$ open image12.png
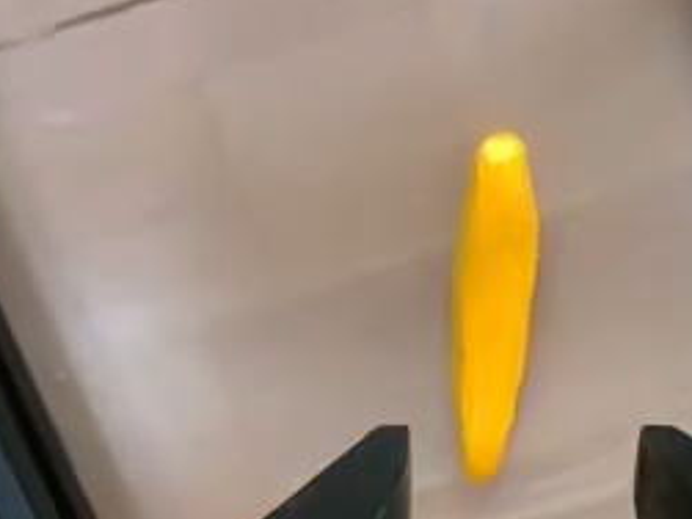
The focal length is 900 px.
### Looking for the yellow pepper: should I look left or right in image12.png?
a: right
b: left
a

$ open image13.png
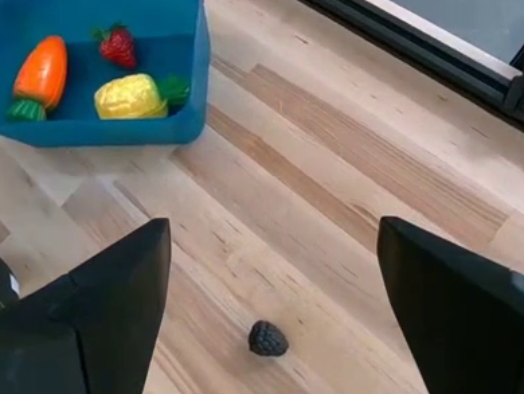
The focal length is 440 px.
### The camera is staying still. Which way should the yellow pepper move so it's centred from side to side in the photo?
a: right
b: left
a

